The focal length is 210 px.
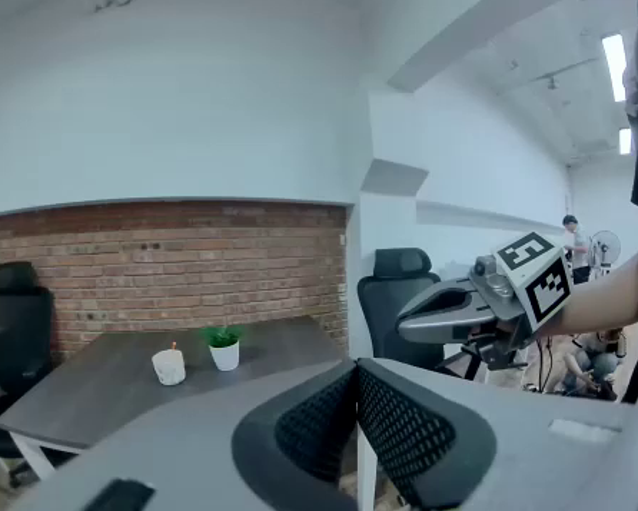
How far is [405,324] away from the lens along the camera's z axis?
0.717 ft

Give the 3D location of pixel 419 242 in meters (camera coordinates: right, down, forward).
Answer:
(0.742, -0.094, 1.477)

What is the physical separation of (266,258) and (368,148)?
803 mm

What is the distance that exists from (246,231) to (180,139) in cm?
56.9

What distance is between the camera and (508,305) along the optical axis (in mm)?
162

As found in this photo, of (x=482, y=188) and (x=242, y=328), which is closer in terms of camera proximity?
(x=242, y=328)

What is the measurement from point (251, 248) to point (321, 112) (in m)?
0.869

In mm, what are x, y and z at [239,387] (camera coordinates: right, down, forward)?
(-265, 417, 633)

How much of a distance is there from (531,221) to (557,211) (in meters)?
1.374

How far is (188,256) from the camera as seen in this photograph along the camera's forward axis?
1.083 meters

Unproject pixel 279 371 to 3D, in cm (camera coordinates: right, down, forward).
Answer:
(-14.9, 40.9, 72.8)

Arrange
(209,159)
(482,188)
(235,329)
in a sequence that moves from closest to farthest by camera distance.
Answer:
1. (235,329)
2. (209,159)
3. (482,188)

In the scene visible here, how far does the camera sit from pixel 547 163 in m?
2.162

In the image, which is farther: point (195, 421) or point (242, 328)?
point (242, 328)

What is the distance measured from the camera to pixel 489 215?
5.537 ft

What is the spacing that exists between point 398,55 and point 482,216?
1.627 m

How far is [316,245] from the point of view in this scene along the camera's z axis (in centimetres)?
129.2

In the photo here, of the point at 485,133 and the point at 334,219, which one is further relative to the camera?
the point at 485,133

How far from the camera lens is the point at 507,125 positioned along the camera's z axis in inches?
68.86

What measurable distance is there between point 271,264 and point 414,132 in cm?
111.3

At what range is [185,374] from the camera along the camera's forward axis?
68.0 cm

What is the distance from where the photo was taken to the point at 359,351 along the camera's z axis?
124.8 centimetres

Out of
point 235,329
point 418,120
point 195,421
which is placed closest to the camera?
point 195,421
